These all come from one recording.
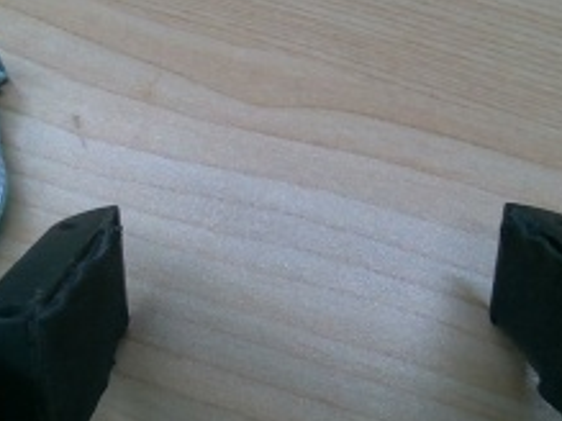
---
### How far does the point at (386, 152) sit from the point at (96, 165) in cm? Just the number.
6.4

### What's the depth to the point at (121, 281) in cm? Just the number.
8.9

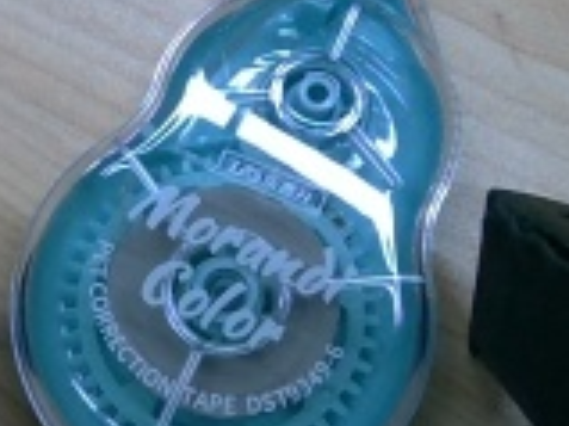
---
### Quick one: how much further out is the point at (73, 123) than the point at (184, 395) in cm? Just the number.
2.1

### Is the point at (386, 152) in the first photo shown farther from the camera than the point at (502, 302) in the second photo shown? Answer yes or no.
Yes

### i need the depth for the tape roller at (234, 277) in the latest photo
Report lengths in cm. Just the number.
9.2

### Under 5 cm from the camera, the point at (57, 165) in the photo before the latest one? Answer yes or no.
No

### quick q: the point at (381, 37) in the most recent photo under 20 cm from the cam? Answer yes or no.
Yes

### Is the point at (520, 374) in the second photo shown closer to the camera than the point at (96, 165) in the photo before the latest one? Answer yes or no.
Yes

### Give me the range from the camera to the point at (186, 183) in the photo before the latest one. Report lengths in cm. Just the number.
12.0

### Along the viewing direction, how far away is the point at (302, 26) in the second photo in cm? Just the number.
10.7

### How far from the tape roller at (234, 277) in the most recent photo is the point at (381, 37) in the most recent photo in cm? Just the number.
4.1

